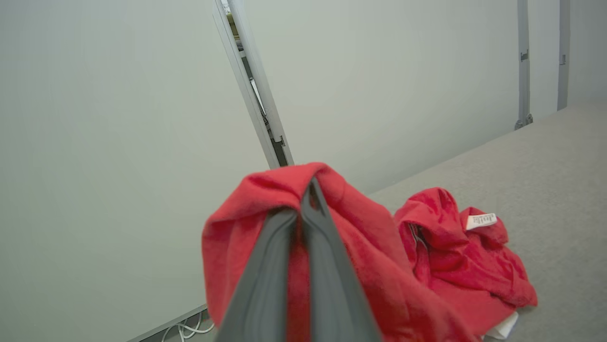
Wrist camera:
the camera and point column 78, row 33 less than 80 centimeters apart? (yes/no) yes
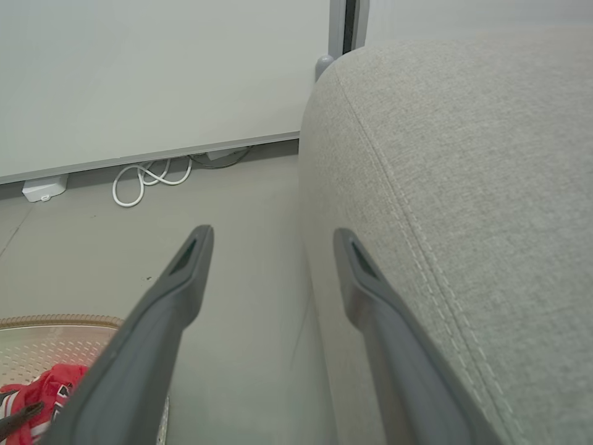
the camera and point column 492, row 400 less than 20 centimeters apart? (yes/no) yes
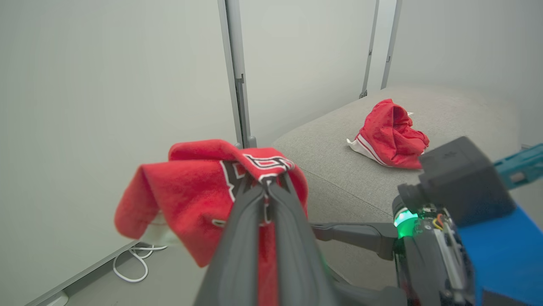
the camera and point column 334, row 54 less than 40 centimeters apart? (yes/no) no
